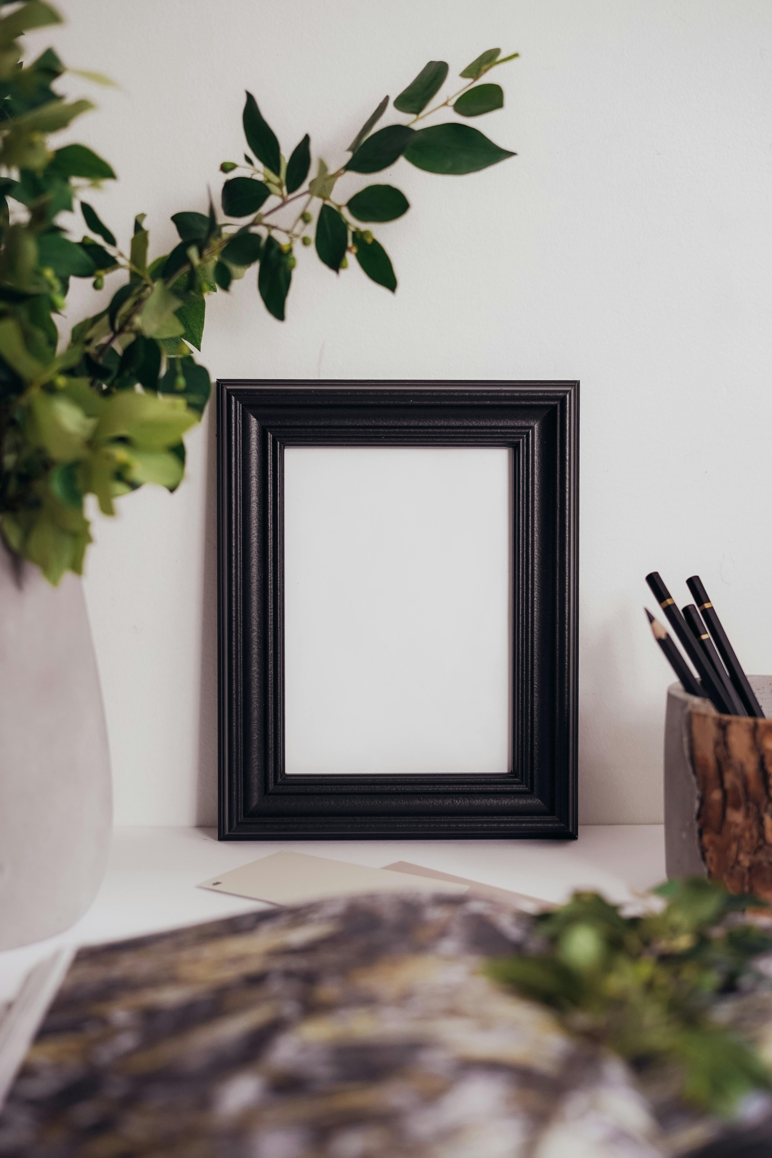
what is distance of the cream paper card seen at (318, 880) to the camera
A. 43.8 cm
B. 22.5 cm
A.
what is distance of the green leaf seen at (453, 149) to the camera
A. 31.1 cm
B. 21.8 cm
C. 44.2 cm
C.
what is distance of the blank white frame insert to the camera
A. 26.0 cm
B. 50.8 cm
B.
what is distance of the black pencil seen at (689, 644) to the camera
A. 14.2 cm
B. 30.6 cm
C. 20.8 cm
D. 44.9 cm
D.
